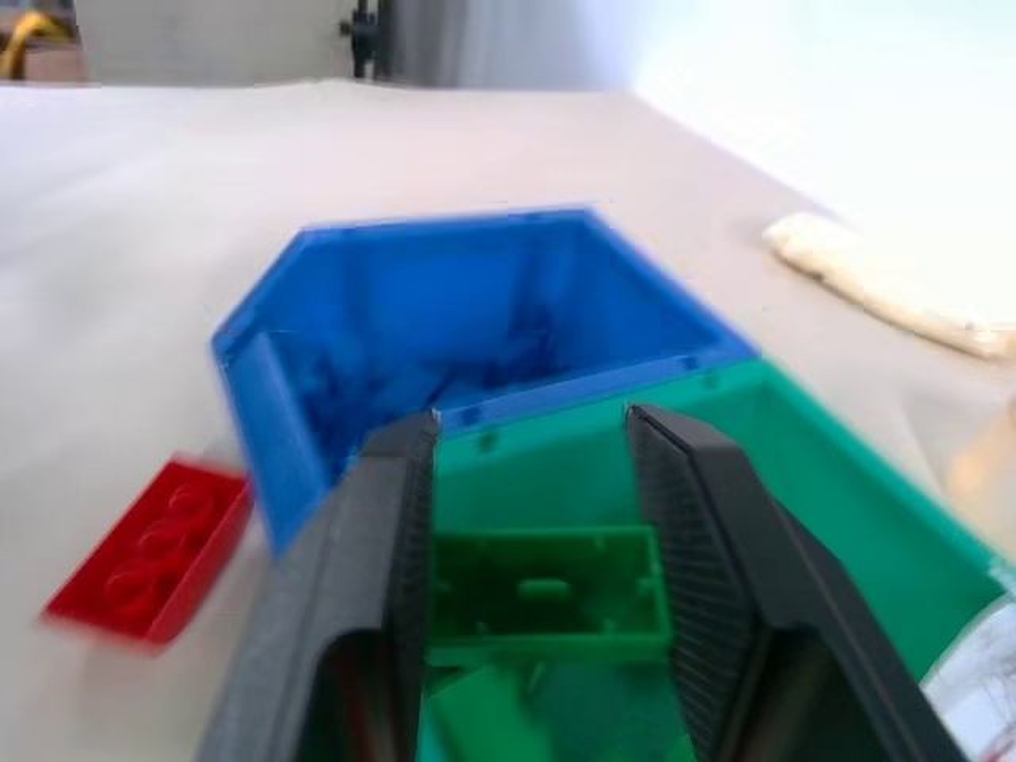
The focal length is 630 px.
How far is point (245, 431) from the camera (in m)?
0.21
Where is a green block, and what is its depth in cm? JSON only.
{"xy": [545, 594], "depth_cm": 8.4}
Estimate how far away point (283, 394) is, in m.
0.21
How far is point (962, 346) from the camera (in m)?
0.41
